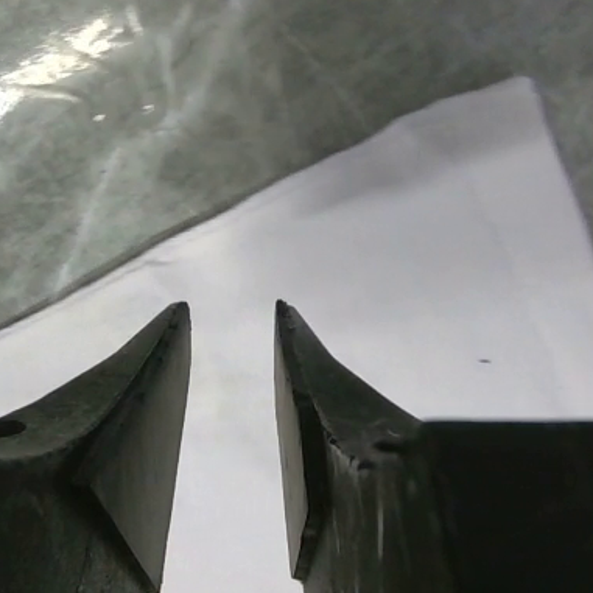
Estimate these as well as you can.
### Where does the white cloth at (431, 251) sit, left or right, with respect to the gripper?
Right.

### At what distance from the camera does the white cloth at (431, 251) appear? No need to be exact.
Approximately 18 centimeters.

